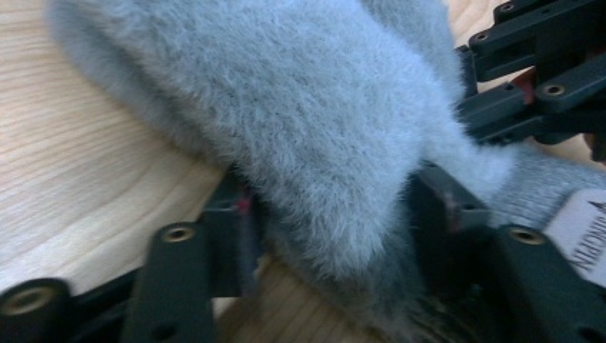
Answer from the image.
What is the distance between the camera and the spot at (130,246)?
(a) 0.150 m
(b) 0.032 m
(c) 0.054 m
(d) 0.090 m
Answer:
d
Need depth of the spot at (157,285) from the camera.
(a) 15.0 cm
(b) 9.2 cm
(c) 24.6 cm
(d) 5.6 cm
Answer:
d
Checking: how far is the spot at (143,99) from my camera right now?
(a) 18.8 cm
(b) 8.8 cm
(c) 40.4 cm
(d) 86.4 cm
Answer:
b
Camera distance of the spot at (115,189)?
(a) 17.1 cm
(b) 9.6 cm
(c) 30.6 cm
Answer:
b
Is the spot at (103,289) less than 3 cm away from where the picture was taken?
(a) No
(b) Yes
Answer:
a
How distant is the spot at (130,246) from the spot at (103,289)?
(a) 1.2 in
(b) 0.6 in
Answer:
a
